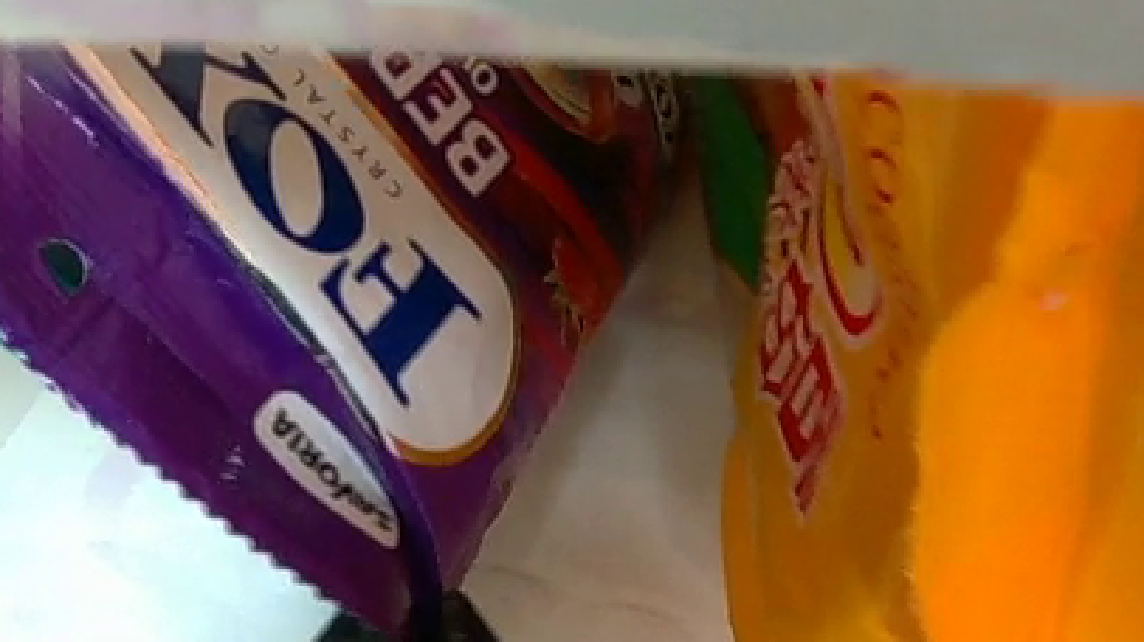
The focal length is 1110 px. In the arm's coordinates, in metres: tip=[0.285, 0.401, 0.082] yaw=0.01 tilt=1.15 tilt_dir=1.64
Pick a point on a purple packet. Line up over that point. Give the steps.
Purple packet: pixel (288, 313)
Spot straight below the gripper: (409, 601)
Error right in the picture ≈ -0.007 m
Error up in the picture ≈ 0.024 m
Picture right, in the arm's axes = (cos(yaw), sin(yaw)) = (cos(0.01), sin(0.01)) = (1.000, 0.010)
Picture up, in the arm's axes = (-sin(yaw), cos(yaw)) = (-0.010, 1.000)
Move = error right * picture right + error up * picture up = -0.007 * (1.000, 0.010) + 0.024 * (-0.010, 1.000) = (-0.007, 0.024) m
Goal = tip + move = (0.285, 0.401) + (-0.007, 0.024) = (0.278, 0.425) m
Distance to move = sqrt((-0.007)^2 + 0.024^2) = 0.025 m
Lined up to begin with (within 0.02 m)? 0.025 >= 0.02, so no
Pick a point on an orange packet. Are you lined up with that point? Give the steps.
Orange packet: pixel (1018, 480)
Spot straight below the gripper: (409, 601)
Error right in the picture ≈ 0.061 m
Error up in the picture ≈ 0.002 m
Picture right, in the arm's axes = (cos(yaw), sin(yaw)) = (cos(0.01), sin(0.01)) = (1.000, 0.010)
Picture up, in the arm's axes = (-sin(yaw), cos(yaw)) = (-0.010, 1.000)
Move = error right * picture right + error up * picture up = 0.061 * (1.000, 0.010) + 0.002 * (-0.010, 1.000) = (0.061, 0.003) m
Goal = tip + move = (0.285, 0.401) + (0.061, 0.003) = (0.346, 0.404) m
Distance to move = sqrt(0.061^2 + 0.003^2) = 0.061 m
Lined up (within 0.02 m)? 0.061 >= 0.02, so no
